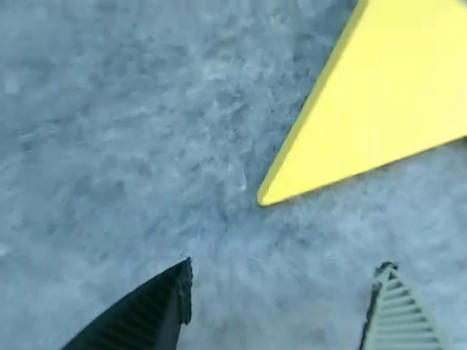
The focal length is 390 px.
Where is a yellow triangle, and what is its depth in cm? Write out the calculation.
Pixel: (403, 86)
Opposite edges: (345, 28), (392, 161)
Apparent size = √((392 − 345)² + (161 − 28)²) = 141 px
True size ≈ 3.8 cm
Depth = focal length × true size ÷ apparent size = 390 × 3.8 ÷ 141 = 10.5 cm
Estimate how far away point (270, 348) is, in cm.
15.3
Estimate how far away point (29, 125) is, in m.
0.11
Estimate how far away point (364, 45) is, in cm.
9.8
